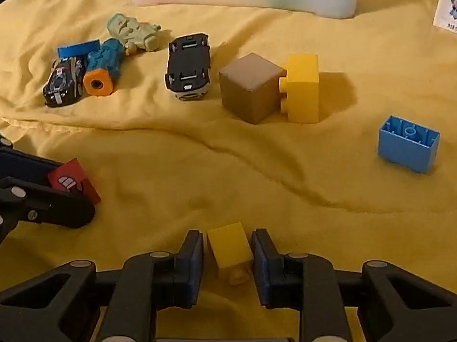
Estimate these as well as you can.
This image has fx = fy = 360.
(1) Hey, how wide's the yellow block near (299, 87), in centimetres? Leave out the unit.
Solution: 2.2
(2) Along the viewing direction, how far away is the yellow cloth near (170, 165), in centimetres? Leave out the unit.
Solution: 19.1
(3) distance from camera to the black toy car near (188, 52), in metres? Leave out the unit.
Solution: 0.241
